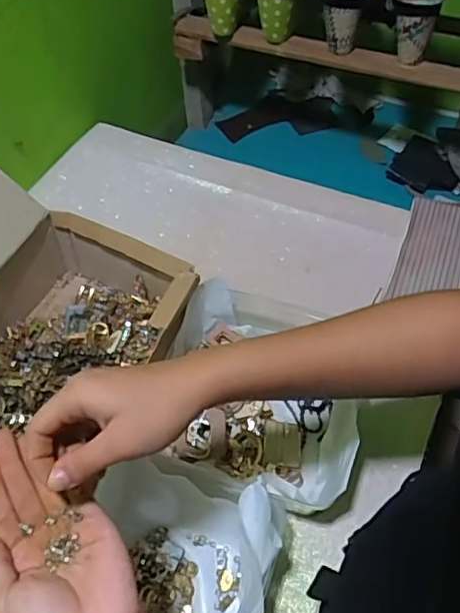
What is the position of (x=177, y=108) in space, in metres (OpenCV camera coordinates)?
(-0.100, -0.380, 1.077)

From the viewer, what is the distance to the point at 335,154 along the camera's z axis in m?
1.083

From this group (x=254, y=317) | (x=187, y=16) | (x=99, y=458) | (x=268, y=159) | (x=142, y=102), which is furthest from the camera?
(x=268, y=159)

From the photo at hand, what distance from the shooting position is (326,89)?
46.74 inches

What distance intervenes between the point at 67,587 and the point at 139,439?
0.092 m

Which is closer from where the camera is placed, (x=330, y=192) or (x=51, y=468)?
(x=51, y=468)

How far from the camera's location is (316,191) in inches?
30.92

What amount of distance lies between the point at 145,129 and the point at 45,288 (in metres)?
0.459

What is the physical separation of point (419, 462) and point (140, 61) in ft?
2.560

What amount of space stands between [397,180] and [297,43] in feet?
1.021

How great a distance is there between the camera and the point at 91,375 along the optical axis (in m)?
0.355

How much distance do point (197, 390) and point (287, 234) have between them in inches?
17.11

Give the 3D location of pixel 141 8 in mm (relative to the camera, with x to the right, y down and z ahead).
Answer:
(-145, -491, 916)

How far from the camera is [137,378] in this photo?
36.3 centimetres

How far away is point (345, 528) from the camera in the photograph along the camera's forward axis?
542mm

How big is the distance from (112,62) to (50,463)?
759 millimetres

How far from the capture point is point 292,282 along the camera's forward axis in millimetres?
728

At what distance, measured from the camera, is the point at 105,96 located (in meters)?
0.931

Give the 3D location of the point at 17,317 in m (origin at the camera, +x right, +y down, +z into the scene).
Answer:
(-0.247, 0.011, 0.675)

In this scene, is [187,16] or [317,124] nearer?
[187,16]

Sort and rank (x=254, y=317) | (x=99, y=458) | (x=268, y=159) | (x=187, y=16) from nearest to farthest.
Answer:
(x=99, y=458)
(x=254, y=317)
(x=187, y=16)
(x=268, y=159)

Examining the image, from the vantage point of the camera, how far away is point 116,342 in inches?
24.56

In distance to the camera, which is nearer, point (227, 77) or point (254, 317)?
point (254, 317)
